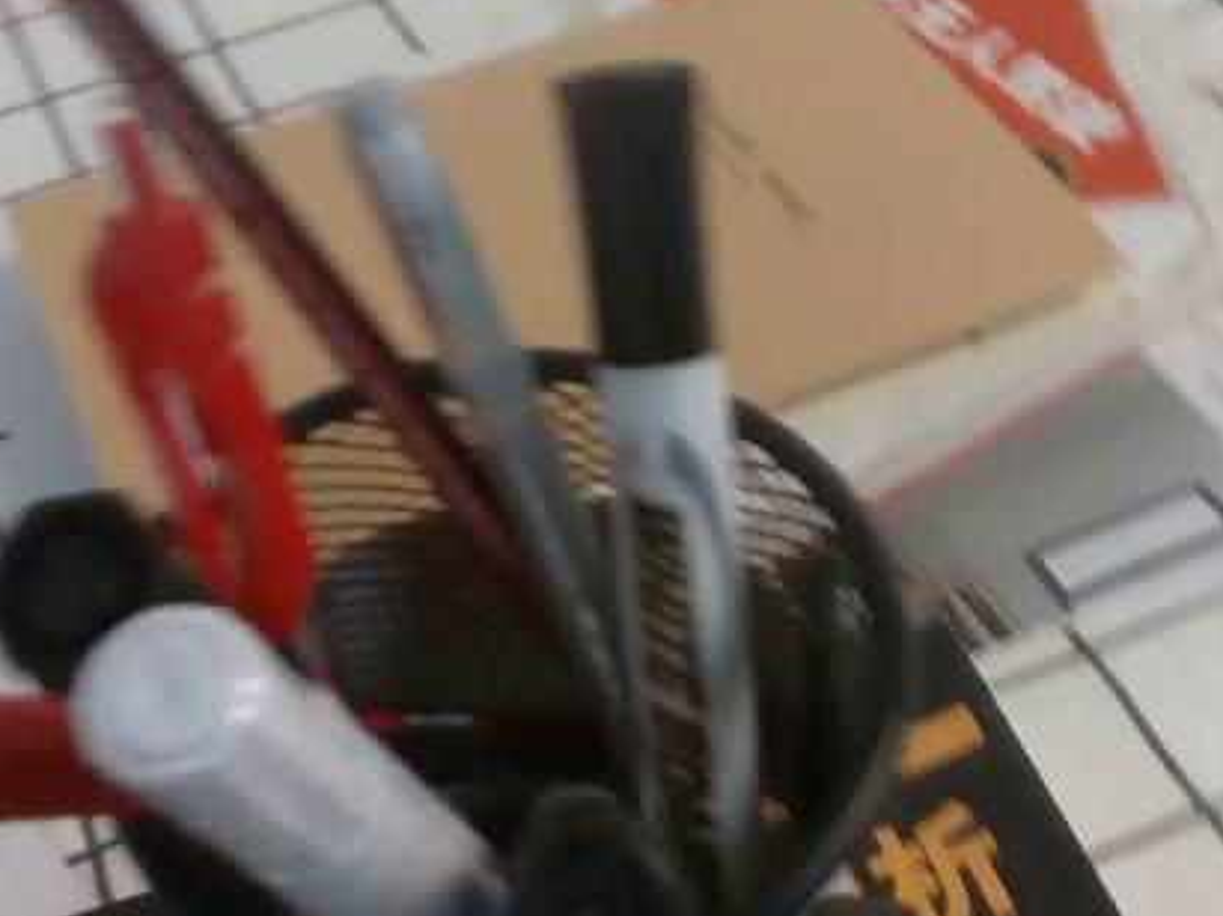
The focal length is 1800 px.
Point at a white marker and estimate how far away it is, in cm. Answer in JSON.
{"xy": [194, 718], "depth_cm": 12.5}
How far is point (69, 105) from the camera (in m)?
0.459
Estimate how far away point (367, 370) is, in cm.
20.1
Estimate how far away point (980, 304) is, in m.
0.352
